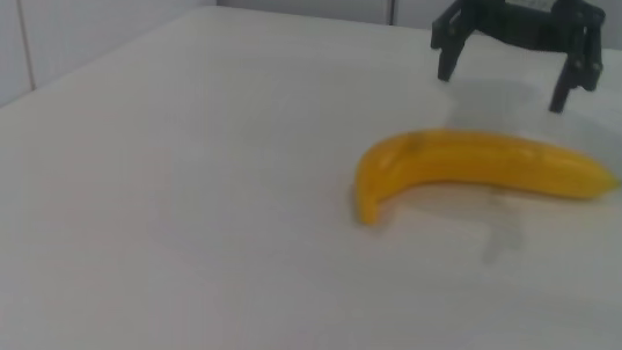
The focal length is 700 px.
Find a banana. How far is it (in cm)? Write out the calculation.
Location: (487, 165)
Opposite edges: (354, 182), (584, 156)
Span in pixels = √((584 - 354)² + (182 - 156)²) = 231 px
Actual span ≈ 16.2 cm
Distance = focal length · actual span / span in pixels = 700 · 16.2 / 231 = 49.1 cm
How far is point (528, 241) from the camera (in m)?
0.440
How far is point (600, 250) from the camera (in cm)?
43.5
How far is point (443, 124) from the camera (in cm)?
59.7
